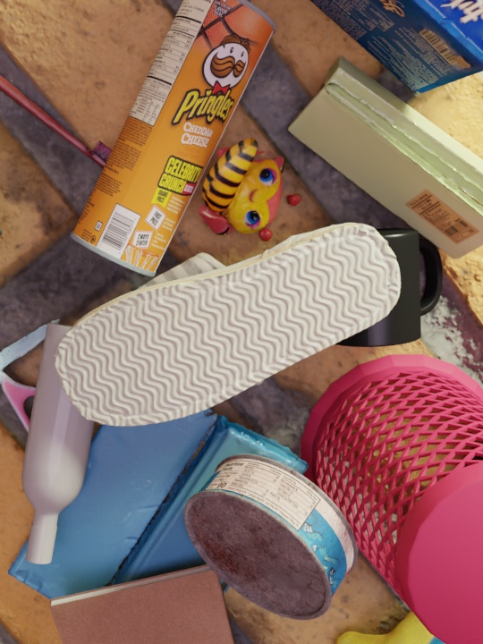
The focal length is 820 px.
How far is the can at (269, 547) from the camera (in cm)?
63.0
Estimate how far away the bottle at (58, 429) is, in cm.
67.9
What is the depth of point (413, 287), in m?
0.641
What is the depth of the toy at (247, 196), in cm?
65.9
